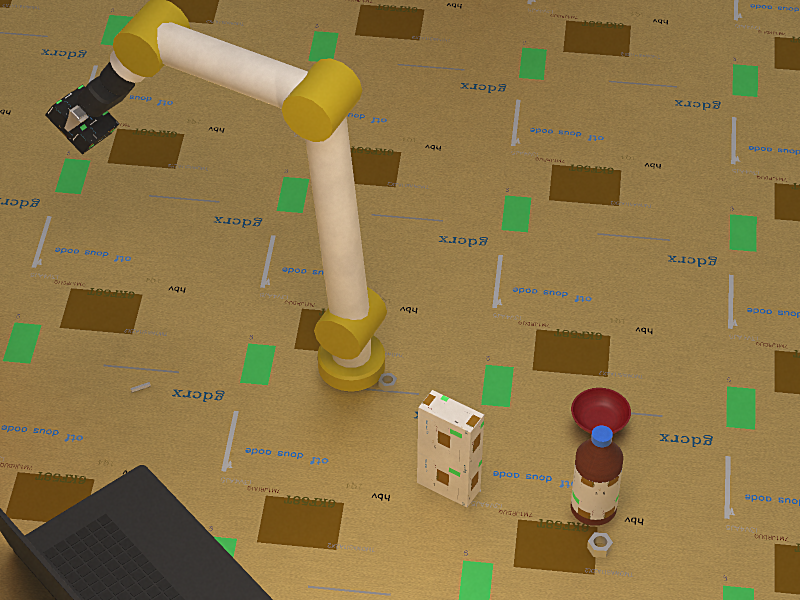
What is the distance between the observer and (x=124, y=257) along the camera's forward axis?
3.665 m

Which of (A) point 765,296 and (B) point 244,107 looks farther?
(B) point 244,107

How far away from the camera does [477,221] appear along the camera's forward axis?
3.725m

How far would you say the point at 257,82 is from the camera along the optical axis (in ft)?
10.272

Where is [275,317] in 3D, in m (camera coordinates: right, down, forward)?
(-0.202, 0.028, 3.577)

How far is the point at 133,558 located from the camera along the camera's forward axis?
324.2 centimetres

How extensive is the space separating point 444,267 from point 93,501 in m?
0.727

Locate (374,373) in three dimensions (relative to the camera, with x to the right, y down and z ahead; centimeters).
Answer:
(-4.0, 11.5, 345.9)

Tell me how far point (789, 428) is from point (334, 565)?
749 mm

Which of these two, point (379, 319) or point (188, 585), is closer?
point (188, 585)

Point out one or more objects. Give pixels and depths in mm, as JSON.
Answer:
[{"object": "bottle", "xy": [597, 478], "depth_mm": 3215}, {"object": "box", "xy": [84, 129], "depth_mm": 3375}]

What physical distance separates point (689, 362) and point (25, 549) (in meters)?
1.112

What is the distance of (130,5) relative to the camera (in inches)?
161.23

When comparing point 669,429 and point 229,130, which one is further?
point 229,130

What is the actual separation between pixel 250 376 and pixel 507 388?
40.7 cm

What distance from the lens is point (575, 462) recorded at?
3.240 meters

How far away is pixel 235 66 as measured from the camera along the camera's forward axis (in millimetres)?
3153

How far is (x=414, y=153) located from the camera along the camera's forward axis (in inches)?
150.97
